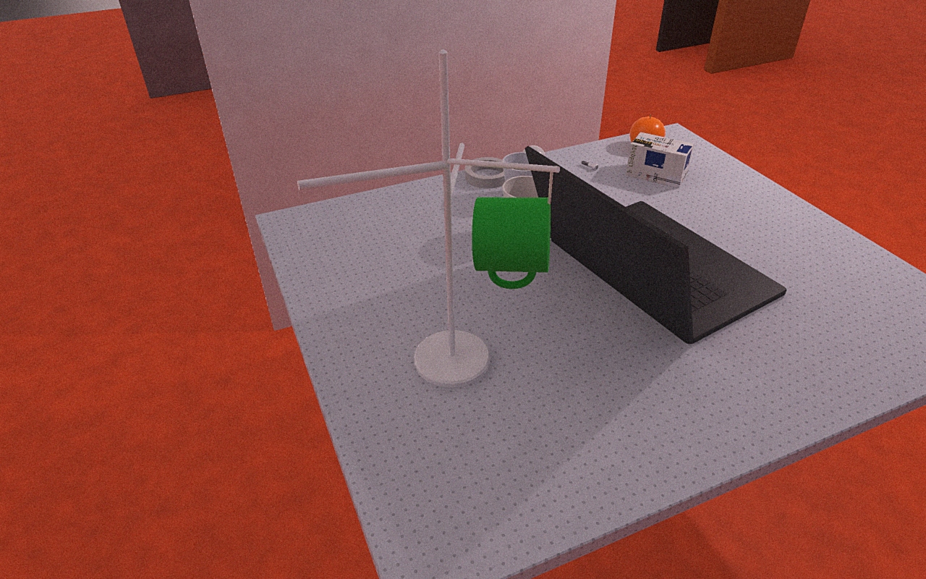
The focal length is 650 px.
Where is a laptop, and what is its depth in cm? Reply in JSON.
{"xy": [652, 258], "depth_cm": 96.9}
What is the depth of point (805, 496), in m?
1.523
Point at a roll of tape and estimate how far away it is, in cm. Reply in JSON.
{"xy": [485, 179], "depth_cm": 143.0}
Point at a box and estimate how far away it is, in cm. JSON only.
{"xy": [659, 159], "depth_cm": 141.9}
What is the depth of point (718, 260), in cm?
120.4
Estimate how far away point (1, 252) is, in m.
2.340
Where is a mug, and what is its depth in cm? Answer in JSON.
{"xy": [511, 237], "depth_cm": 73.4}
